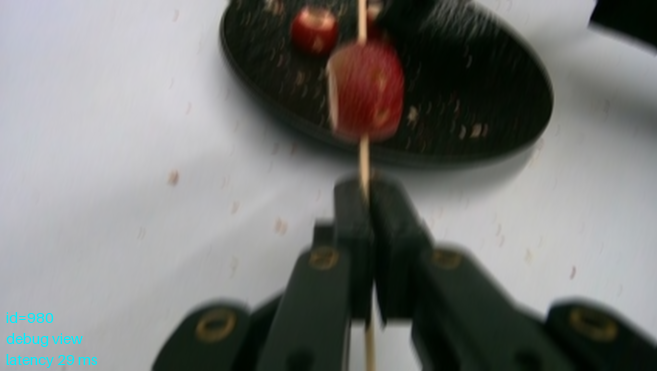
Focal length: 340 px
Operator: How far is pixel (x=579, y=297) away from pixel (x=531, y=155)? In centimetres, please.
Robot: 8.8 cm.
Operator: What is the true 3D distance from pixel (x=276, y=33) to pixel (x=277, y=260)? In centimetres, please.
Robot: 15.0 cm.
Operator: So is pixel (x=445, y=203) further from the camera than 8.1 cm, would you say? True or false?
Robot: True.
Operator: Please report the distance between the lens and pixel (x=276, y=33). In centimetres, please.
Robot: 21.4 cm.
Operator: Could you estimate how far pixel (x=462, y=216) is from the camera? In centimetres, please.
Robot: 16.6 cm.
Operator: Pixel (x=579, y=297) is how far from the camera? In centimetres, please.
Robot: 14.9 cm.
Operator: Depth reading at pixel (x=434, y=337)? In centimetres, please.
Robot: 6.8 cm.
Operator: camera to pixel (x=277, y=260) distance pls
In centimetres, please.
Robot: 13.8 cm.
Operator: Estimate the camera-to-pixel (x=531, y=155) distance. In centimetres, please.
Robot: 20.3 cm.
